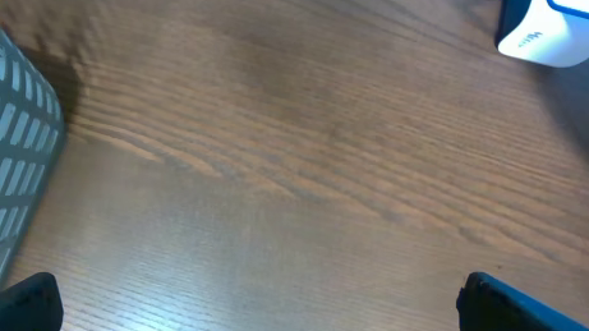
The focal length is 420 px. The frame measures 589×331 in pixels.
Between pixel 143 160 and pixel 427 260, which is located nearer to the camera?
pixel 143 160

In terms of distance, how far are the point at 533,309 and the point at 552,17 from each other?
42.2 centimetres

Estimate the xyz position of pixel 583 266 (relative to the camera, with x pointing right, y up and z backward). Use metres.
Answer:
(0.292, -0.102, -0.453)

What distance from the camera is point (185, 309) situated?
0.387 metres

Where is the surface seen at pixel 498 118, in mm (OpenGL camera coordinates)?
(214, 50, -458)

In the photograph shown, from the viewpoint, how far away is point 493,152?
0.452 meters

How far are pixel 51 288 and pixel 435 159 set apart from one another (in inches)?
15.91

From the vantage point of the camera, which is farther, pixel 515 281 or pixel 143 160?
pixel 515 281

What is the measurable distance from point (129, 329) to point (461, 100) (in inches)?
15.91

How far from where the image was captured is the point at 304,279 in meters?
0.407

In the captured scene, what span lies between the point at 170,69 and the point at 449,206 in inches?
12.41

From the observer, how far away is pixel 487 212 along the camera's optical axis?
444mm

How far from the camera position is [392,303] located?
418mm

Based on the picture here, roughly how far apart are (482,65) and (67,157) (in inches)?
17.37

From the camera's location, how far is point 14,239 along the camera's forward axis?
12.85 inches

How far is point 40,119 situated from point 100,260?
15.0 cm

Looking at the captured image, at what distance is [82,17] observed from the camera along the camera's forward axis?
401mm

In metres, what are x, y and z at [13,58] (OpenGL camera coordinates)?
(-0.175, 0.067, -0.239)

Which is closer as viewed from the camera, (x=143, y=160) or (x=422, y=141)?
(x=143, y=160)

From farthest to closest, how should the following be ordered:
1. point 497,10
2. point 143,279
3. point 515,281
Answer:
point 497,10, point 515,281, point 143,279

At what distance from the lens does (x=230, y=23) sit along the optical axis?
424 mm

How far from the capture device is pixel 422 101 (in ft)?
1.465

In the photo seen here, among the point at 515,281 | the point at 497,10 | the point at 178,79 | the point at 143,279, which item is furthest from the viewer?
the point at 497,10
